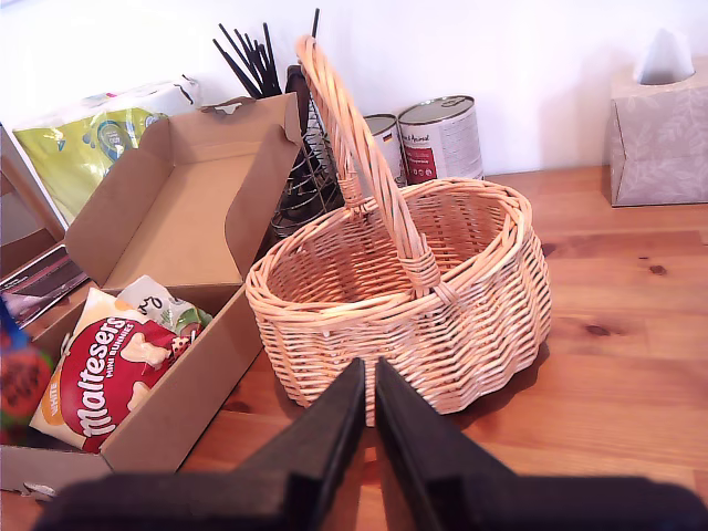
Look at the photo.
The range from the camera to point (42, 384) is 0.465 meters.
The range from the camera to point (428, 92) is 0.685 meters.
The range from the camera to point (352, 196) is 0.424 meters.
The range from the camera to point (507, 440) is 0.333 meters.
